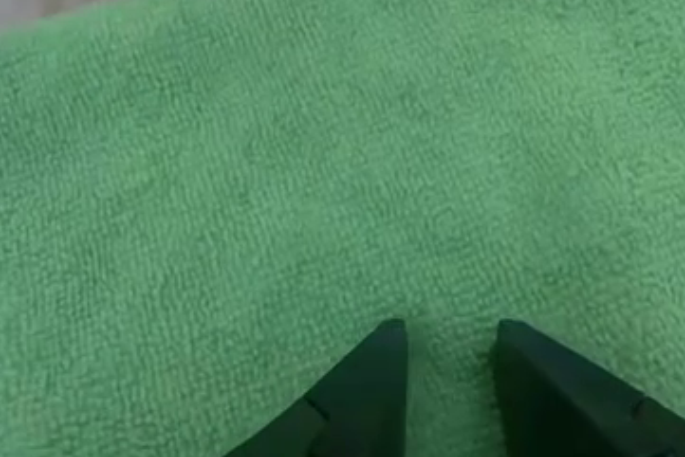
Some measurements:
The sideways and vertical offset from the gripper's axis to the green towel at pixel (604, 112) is 1.3 inches to the right and 1.4 inches up.
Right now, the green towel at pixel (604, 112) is 2.2 inches from the gripper tips.
